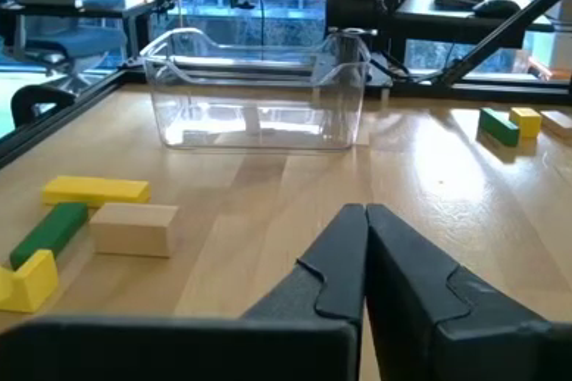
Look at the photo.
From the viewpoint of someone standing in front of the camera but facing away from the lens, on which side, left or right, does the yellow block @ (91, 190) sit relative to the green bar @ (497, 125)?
Left
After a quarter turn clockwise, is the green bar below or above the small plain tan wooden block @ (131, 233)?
Below
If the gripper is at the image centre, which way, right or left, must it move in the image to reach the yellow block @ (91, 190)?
Left
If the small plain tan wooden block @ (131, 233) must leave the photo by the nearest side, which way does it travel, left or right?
Left
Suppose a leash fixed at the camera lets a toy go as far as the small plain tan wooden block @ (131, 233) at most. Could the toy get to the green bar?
No
